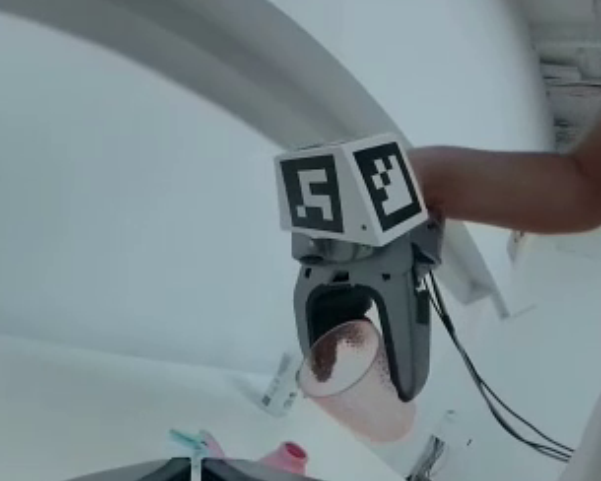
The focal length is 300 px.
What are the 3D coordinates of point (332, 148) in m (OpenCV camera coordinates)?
(0.020, -0.056, 0.192)

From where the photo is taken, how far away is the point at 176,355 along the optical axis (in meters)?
0.615

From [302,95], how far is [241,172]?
263 mm

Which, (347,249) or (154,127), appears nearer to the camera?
(347,249)

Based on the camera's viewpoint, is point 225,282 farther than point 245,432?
Yes

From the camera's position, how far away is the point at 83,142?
44.9 cm

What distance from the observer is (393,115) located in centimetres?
75.2

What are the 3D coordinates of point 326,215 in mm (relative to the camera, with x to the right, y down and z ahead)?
(17, -17, 211)

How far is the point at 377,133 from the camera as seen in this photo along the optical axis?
0.823 m

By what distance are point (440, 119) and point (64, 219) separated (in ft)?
3.335

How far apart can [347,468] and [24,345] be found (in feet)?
2.112

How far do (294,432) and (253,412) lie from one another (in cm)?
9.3

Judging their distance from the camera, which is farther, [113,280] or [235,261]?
[235,261]

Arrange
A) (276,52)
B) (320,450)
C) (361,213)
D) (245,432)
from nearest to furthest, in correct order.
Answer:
(361,213)
(245,432)
(320,450)
(276,52)

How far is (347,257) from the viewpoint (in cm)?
23.7

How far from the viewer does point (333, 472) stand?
442mm

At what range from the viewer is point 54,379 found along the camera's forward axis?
30.4 cm

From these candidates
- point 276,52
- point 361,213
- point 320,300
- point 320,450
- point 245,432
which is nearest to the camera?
point 361,213

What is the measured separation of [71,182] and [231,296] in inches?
17.11

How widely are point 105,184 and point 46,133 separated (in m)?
0.144

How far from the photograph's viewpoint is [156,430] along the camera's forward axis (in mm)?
327

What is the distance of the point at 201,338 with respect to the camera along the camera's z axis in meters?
0.656

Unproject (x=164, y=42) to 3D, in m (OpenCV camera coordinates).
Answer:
(-0.235, -0.411, 0.529)
